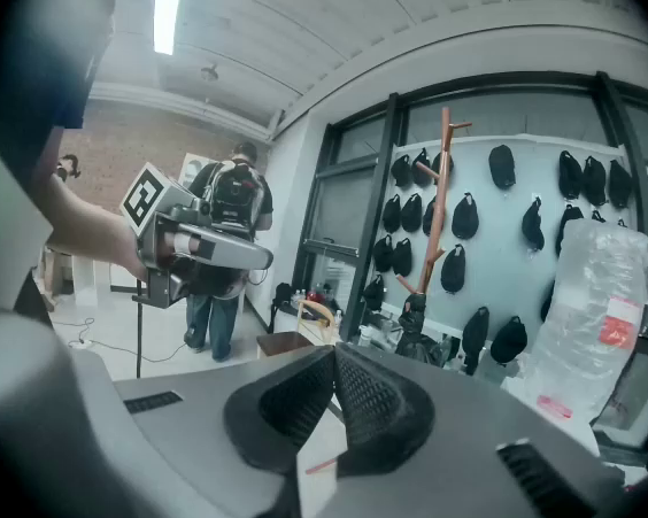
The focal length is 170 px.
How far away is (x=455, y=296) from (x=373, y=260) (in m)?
0.603

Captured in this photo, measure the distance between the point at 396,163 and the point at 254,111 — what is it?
242.6cm

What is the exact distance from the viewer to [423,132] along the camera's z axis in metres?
1.091

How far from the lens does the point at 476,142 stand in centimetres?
74.4

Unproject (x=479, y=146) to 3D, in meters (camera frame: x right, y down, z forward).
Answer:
(0.958, -0.707, 0.728)

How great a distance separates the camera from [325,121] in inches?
72.22

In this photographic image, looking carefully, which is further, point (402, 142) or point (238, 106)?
point (238, 106)

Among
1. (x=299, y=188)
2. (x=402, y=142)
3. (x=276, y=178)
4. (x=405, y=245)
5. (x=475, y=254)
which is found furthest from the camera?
(x=276, y=178)

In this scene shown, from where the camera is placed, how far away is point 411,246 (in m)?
1.088

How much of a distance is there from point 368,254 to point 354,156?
1157mm

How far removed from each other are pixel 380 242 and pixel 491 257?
707mm

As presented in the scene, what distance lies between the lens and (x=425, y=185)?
3.375ft

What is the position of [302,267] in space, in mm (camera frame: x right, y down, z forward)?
(-253, 96, 2053)

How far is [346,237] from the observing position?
1.509 metres

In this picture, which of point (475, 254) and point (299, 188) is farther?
point (299, 188)

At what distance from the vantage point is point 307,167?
186.0 cm

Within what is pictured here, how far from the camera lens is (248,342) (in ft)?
5.343

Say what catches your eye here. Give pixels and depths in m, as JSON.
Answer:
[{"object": "stand", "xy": [438, 205], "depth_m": 0.474}]
